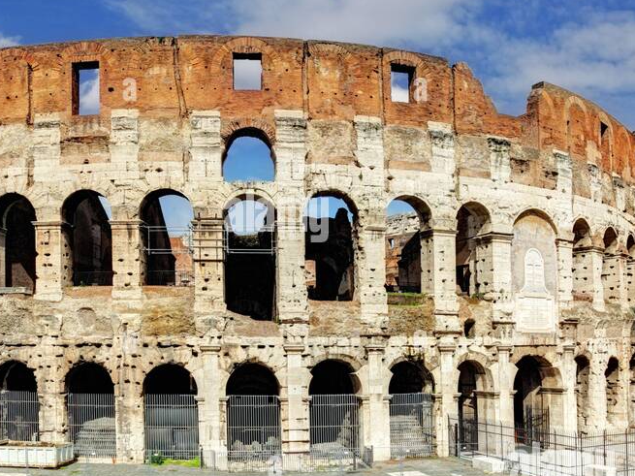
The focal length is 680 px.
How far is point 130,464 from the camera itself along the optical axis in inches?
828

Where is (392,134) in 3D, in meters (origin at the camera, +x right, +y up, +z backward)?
(2.57, 3.61, -24.25)

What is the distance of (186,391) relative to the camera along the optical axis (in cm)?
2482

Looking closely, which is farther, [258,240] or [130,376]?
[258,240]

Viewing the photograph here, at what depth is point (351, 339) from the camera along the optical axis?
22.7m

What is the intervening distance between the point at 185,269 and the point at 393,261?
13500mm

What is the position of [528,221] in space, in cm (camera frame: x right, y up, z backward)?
(812, 62, -2698)

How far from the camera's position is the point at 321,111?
23.5 metres

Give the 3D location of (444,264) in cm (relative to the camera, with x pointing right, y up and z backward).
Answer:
(445, -94, -2446)

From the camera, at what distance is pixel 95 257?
2961cm

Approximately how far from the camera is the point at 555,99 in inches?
1120

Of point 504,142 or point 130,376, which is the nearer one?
point 130,376

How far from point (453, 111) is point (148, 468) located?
16.2 metres

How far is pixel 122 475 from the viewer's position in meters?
19.6

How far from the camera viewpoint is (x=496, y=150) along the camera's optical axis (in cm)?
2602

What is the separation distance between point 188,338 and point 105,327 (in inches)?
111

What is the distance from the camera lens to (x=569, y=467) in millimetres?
19805

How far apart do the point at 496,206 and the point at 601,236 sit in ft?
23.2

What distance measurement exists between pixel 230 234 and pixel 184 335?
5514 millimetres

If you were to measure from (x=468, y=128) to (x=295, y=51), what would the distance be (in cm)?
701

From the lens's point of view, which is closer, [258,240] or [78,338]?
[78,338]
